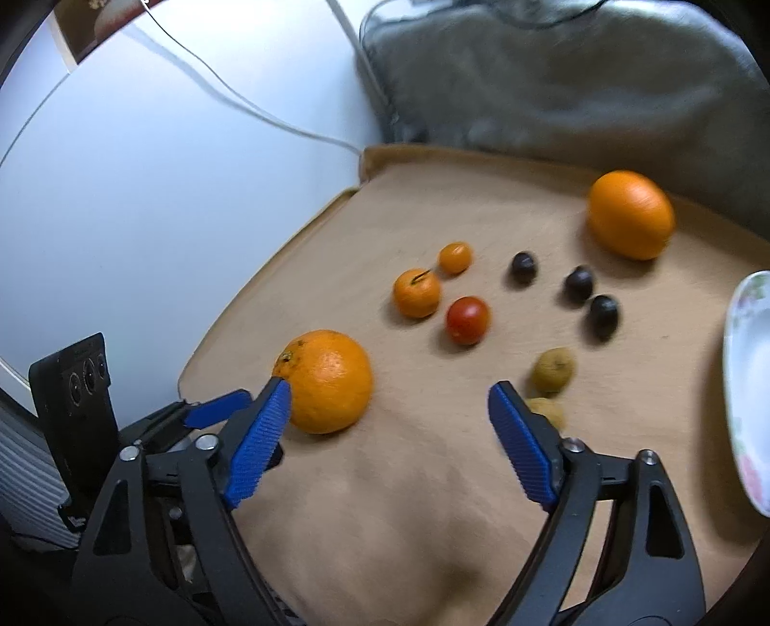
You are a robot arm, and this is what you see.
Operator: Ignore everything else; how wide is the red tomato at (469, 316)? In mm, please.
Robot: 29 mm
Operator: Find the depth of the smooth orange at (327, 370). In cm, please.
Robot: 17.1 cm
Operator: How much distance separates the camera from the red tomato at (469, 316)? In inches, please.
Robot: 7.3 in
